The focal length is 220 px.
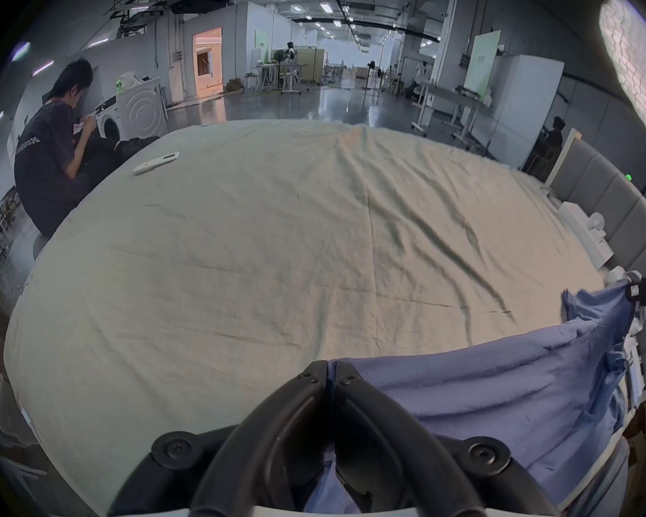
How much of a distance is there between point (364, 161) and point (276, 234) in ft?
1.039

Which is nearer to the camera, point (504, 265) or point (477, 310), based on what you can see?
point (477, 310)

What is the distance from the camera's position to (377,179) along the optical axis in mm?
436

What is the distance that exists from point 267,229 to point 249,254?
0.168 ft

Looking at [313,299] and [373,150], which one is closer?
[313,299]

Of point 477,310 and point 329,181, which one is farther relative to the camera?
point 329,181

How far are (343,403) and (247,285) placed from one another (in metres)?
0.206

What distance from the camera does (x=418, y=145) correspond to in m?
0.650

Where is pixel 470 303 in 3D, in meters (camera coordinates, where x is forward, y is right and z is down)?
(0.247, 0.199, 0.059)

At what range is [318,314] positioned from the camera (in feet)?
0.761

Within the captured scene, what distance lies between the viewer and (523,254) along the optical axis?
325mm

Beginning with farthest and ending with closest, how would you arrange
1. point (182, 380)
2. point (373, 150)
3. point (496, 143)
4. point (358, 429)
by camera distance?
point (496, 143) → point (373, 150) → point (182, 380) → point (358, 429)

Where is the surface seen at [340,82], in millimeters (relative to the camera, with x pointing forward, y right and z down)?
(4916, 383, -5036)

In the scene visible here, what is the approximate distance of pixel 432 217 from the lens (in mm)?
363

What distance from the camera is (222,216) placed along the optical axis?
0.336m

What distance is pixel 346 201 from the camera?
372 mm

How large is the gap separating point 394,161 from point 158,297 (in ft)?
1.871

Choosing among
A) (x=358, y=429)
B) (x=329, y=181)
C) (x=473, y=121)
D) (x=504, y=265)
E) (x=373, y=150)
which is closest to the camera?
(x=358, y=429)

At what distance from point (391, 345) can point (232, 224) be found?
0.281 metres

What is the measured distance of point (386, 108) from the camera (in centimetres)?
356.0

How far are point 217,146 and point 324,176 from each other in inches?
15.43

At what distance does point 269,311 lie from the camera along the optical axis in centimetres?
23.1

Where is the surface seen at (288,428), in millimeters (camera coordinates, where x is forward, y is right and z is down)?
(57, -13, 56)
